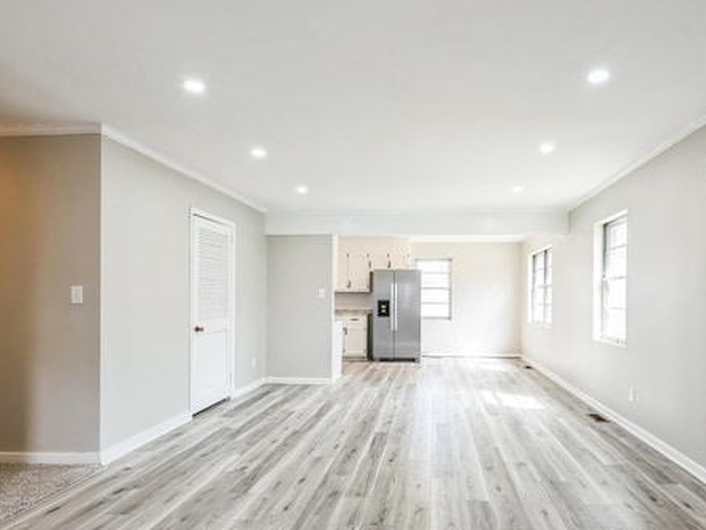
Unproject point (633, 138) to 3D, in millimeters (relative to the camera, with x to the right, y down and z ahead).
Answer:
(2128, -953, 3037)

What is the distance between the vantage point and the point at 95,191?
3430 millimetres

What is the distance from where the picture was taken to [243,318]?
5.66m

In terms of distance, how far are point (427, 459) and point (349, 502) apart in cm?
86

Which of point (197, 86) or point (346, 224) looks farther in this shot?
point (346, 224)

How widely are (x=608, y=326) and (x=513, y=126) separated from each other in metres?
2.75

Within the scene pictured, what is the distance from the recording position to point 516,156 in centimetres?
354

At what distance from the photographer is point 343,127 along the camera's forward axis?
315 cm

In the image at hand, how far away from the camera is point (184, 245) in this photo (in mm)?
4430

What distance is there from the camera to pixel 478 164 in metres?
3.81

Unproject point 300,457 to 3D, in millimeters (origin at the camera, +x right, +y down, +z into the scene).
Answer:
(-379, 1481, 3281)

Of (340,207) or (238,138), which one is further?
(340,207)

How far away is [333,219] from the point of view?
6.16 metres

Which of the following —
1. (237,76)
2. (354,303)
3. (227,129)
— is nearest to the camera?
(237,76)

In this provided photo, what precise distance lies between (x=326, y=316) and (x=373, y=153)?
3.09 m

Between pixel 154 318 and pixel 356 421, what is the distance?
2.06m

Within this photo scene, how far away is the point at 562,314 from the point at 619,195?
218 cm

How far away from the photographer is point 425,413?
14.6 ft

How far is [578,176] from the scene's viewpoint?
13.3 feet

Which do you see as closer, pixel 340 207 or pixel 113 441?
pixel 113 441

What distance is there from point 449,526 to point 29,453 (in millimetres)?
3073

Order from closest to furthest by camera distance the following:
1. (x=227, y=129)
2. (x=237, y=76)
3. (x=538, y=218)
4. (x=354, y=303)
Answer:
(x=237, y=76), (x=227, y=129), (x=538, y=218), (x=354, y=303)

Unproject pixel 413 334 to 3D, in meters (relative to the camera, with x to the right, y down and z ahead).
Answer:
(1.21, 1.35, 8.17)
